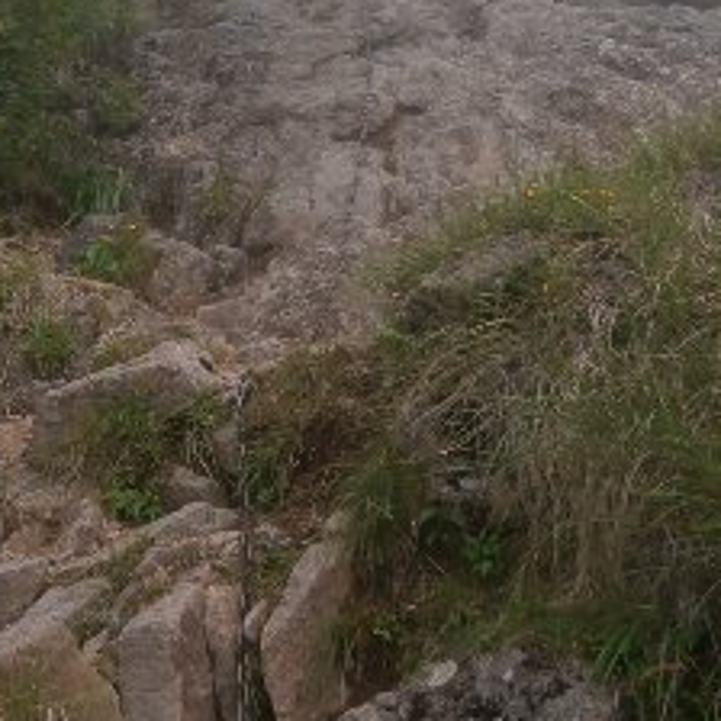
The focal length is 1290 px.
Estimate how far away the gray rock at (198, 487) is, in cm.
445.7
